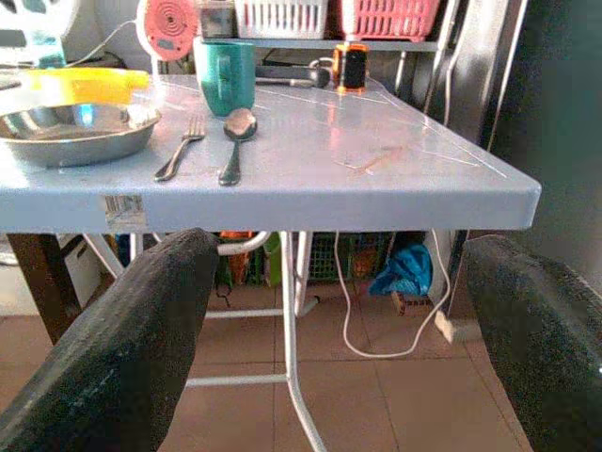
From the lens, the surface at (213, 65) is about 0.49 metres away.
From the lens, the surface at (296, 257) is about 0.87 metres away.
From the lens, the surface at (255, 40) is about 0.93 metres away.
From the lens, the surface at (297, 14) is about 0.91 metres away.
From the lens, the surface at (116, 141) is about 0.35 metres away.
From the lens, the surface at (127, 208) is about 0.32 metres away.
